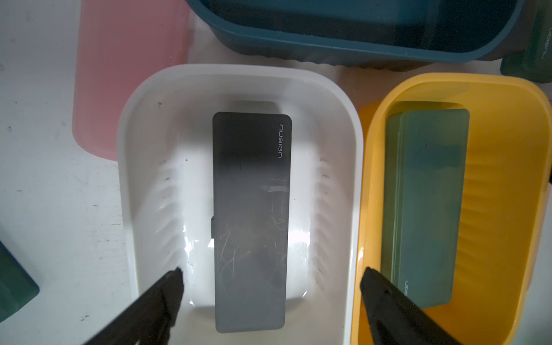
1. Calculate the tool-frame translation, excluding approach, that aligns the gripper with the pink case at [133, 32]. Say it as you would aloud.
One hundred thirteen millimetres left, then one hundred nine millimetres up
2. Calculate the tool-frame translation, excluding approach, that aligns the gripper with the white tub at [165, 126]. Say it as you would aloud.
Ninety millimetres left, then forty-four millimetres up
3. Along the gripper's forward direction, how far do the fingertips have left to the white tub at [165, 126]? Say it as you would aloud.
Ninety-nine millimetres
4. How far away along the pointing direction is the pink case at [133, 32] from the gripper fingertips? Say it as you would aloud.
One hundred twenty-four millimetres
